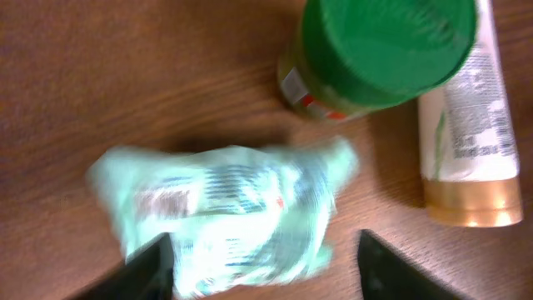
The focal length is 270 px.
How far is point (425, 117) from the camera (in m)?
0.168
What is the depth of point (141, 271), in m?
0.072
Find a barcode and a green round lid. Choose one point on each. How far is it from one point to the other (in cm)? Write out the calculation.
Barcode: at (500, 122), depth ≈ 15.2 cm
Green round lid: at (387, 47), depth ≈ 10.3 cm
Offset across the image ≈ 9.0 cm
Depth offset = 15.2 − 10.3 = 4.9 cm
Total distance = √(offset across the image² + depth offset²) = √(9.0² + 4.9²) = 10.2 cm
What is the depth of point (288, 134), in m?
0.181
